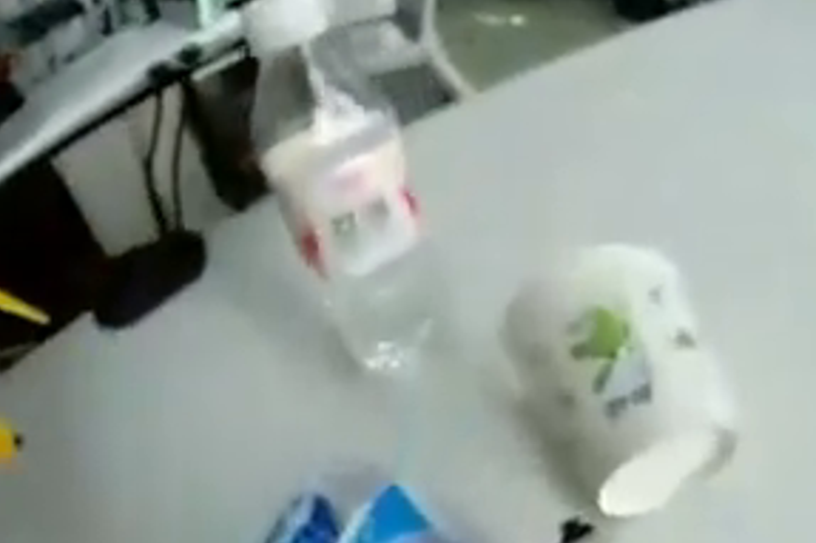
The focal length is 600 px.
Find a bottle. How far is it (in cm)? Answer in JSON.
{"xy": [325, 126], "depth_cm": 21.0}
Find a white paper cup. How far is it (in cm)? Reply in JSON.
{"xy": [629, 396], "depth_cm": 18.2}
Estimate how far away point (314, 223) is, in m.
0.225
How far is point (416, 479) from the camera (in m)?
0.238
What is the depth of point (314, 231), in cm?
22.8
